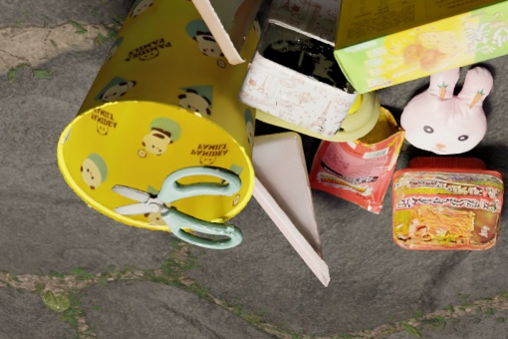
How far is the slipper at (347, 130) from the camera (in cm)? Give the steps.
Edge pixels: (256, 119), (378, 100)
Actual size parallel to the image plane ~ 17.0 cm
Apparent size = sqrt((378 - 256)**2 + (119 - 100)**2) = 123 px
Focal length ~ 910 px
Depth = focal length * actual size / apparent size = 910 * 17.0 / 123 = 125.8 cm
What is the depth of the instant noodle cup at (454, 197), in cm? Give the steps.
Edge pixels: (392, 202), (503, 202)
Actual size parallel to the image plane ~ 17.0 cm
Apparent size = 503 - 392 = 111 px
Depth = focal length * actual size / apparent size = 910 * 17.0 / 111 = 139.4 cm
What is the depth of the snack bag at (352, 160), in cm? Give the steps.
Edge pixels: (381, 106), (349, 201)
Actual size parallel to the image plane ~ 15.0 cm
Apparent size = sqrt((381 - 349)**2 + (201 - 106)**2) = 100 px
Depth = focal length * actual size / apparent size = 910 * 15.0 / 100 = 136.5 cm
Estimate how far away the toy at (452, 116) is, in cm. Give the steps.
Edge pixels: (400, 117), (486, 117)
Actual size parallel to the image plane ~ 12.1 cm
Apparent size = 486 - 400 = 86 px
Depth = focal length * actual size / apparent size = 910 * 12.1 / 86 = 128.0 cm
